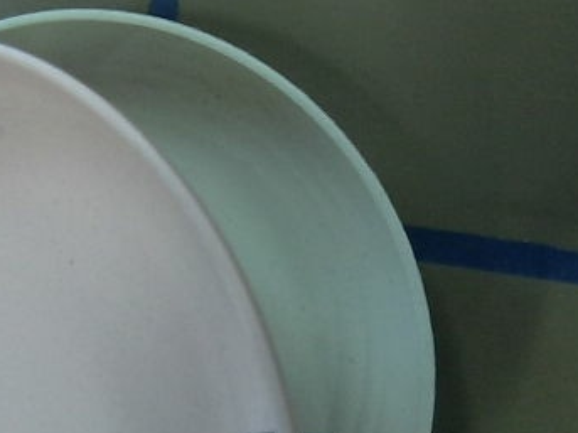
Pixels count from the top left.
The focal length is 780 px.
So which is further, the surface at (120,169) or the surface at (492,423)? surface at (492,423)
which is nearer, the surface at (459,29) or the surface at (203,405) surface at (203,405)
Depth to the surface at (415,201), please. Use mm. Leave out the unit. 225
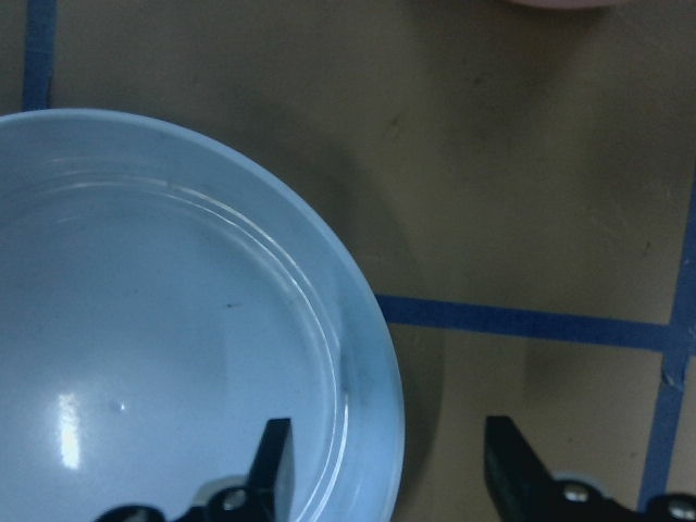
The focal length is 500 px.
Depth to the surface at (589,236), please. Use mm. Leave out the unit. 180
